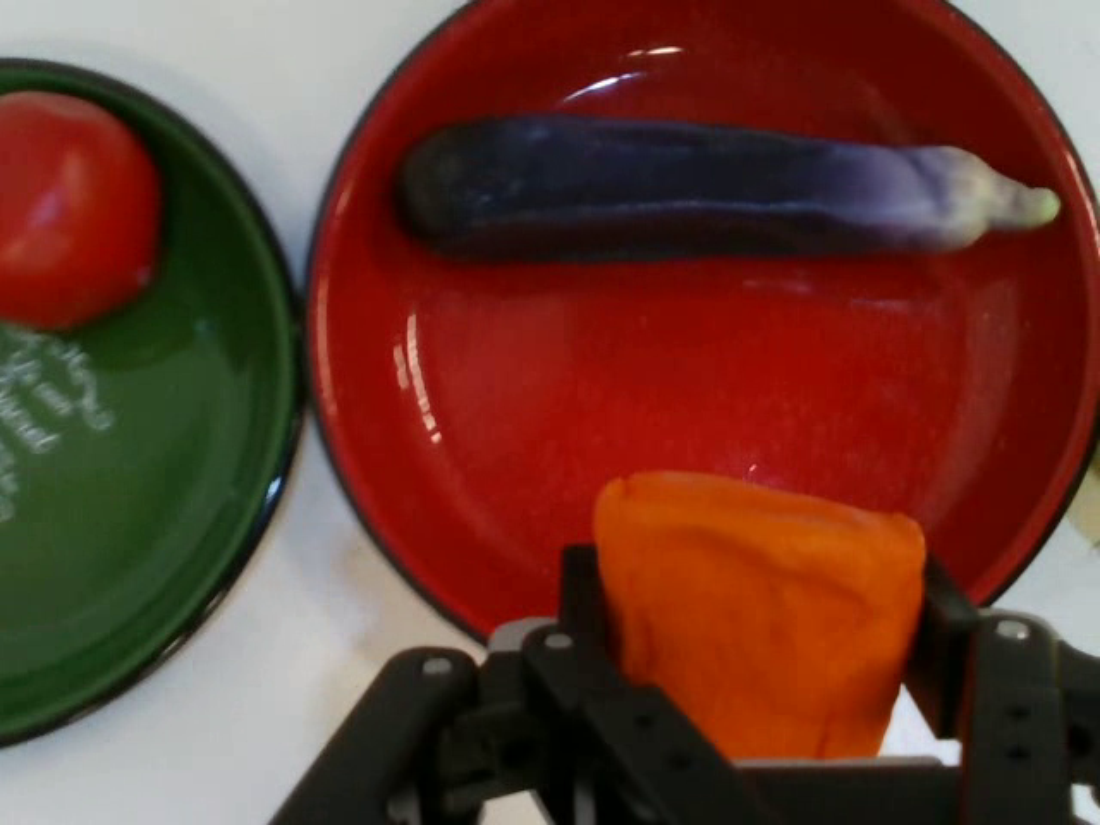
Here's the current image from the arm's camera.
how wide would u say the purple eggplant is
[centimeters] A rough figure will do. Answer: That'd be about 4cm.
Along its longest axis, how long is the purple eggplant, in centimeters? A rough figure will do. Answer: Approximately 20cm.
